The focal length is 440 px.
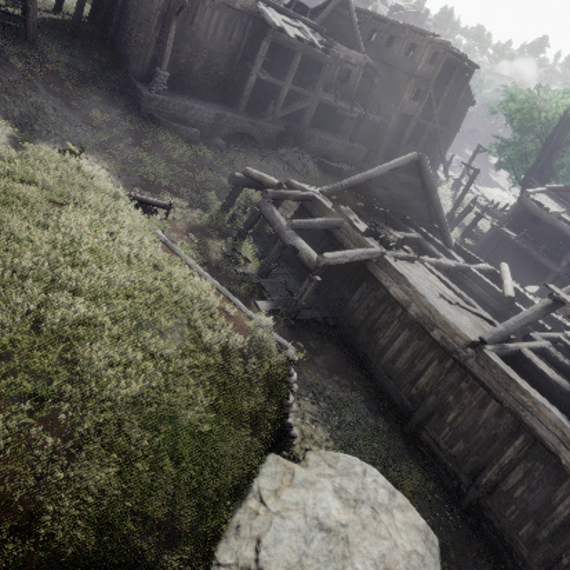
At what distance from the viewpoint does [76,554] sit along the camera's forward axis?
20.7 feet

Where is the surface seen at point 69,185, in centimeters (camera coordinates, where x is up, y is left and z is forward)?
(236, 501, 1050)

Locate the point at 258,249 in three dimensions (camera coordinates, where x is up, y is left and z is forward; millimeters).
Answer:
(1576, 1061, 18739)

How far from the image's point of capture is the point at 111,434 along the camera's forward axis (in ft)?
22.1

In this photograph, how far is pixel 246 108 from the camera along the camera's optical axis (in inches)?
1093

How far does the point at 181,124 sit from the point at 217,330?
1799 cm

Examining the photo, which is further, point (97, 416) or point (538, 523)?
point (538, 523)

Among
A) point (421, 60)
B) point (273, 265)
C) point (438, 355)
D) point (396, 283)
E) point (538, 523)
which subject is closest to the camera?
point (538, 523)

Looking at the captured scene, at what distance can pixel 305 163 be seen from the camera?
27.4m

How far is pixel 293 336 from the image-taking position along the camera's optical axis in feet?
49.7

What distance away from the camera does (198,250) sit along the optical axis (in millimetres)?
16637

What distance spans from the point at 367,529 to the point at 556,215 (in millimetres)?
24270

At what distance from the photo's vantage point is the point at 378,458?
40.8 ft

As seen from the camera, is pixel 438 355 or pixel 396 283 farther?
pixel 396 283

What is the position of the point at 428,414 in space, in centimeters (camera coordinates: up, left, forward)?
(-388, -437, 1335)

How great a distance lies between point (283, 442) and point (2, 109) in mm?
15866

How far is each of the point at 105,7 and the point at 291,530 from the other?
98.9 ft

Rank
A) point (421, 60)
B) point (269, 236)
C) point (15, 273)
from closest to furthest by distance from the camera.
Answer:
point (15, 273), point (269, 236), point (421, 60)

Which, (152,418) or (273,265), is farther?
(273,265)

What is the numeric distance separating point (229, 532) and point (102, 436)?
3.63 m

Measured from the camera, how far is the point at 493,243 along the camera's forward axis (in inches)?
1193

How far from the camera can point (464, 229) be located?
32113 millimetres

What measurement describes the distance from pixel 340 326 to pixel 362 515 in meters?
7.89
